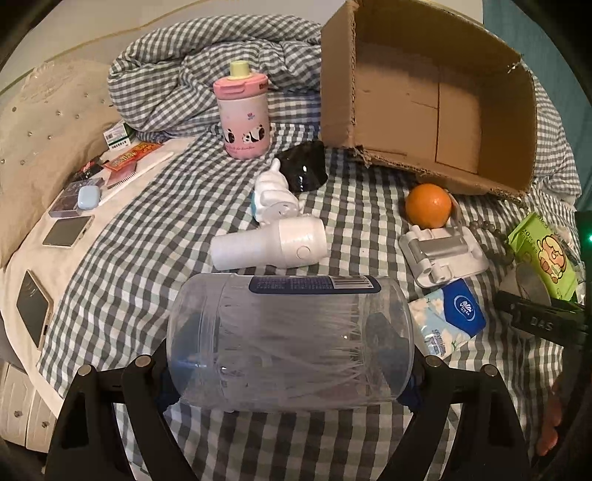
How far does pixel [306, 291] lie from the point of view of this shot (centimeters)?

Close to 8.2 cm.

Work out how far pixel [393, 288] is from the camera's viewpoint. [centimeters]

It's about 8.4 cm away.

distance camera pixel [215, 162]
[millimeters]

Looks like 329 mm.

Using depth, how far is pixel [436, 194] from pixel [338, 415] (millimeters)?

roughly 220 mm

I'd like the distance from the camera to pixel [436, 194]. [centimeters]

Somewhere near 19.6 cm.

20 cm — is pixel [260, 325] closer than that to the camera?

Yes.

